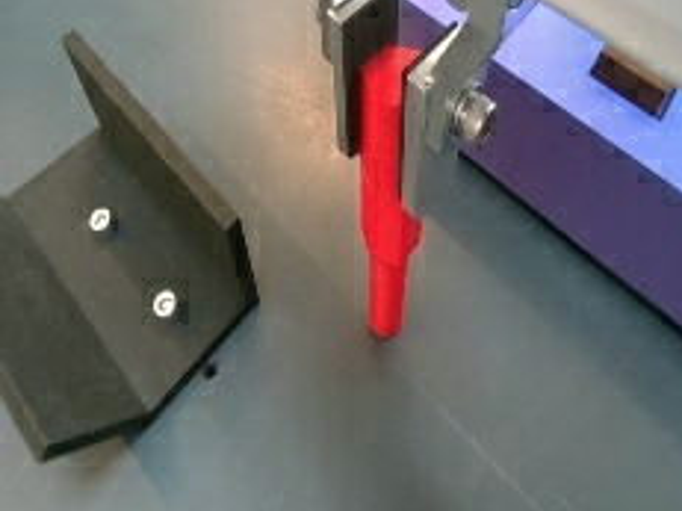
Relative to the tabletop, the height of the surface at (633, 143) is 5 centimeters.
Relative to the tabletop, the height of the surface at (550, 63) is 5 centimeters.
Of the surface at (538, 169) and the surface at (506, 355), the surface at (506, 355) is lower.
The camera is 19 centimeters above the tabletop.
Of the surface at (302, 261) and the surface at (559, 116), the surface at (559, 116) is higher.
